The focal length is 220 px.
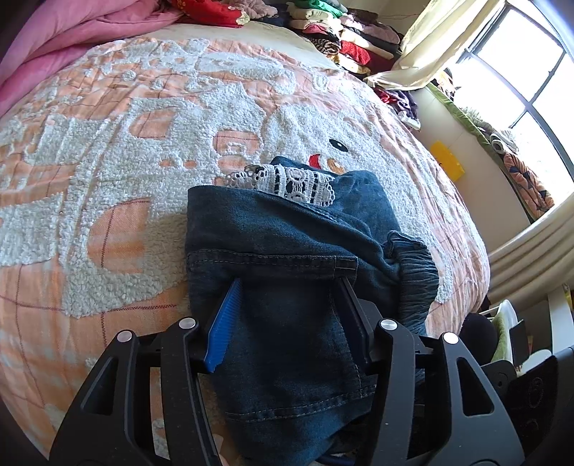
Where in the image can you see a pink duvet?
(53, 39)

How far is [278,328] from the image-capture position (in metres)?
0.105

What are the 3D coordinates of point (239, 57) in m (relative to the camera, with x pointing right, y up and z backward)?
(-0.103, 0.382, -0.371)

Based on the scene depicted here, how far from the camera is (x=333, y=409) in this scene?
0.088m

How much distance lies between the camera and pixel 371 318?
7.9 cm

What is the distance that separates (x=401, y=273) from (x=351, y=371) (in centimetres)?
6.5

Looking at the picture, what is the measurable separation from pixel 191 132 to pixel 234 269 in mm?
151

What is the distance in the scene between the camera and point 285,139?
0.769 ft

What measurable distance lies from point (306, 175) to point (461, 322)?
32.1 centimetres

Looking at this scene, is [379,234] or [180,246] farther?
[379,234]

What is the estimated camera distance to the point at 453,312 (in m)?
0.225

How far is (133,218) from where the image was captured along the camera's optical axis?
0.124 meters

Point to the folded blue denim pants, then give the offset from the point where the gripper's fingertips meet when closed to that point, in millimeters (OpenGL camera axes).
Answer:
[287, 258], offset (1, 21, 23)

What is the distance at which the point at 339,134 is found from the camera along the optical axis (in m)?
0.309

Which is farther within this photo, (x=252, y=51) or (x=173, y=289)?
(x=252, y=51)

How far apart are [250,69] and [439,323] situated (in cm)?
45.6

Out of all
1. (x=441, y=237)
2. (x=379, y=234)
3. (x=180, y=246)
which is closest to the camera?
(x=180, y=246)

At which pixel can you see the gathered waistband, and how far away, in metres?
[416,272], 0.119 metres

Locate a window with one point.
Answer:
[520,64]

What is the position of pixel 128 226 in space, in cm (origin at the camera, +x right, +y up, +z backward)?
(-10.4, 0.2, -12.0)

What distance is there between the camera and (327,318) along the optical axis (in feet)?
0.361
